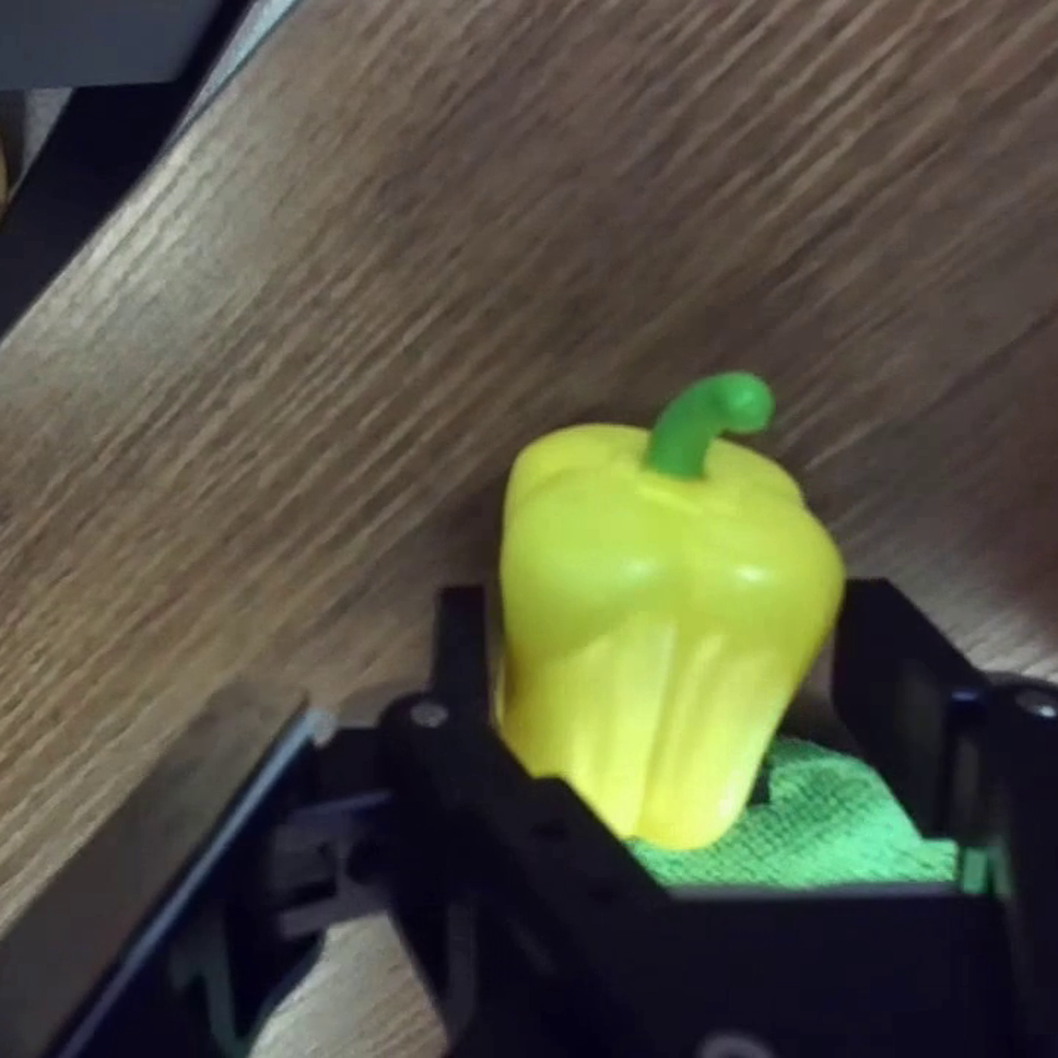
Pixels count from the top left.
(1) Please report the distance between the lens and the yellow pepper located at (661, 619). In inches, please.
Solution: 5.8 inches
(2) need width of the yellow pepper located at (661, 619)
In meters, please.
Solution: 0.048 meters
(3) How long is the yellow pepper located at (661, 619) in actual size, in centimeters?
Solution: 6.7 centimeters
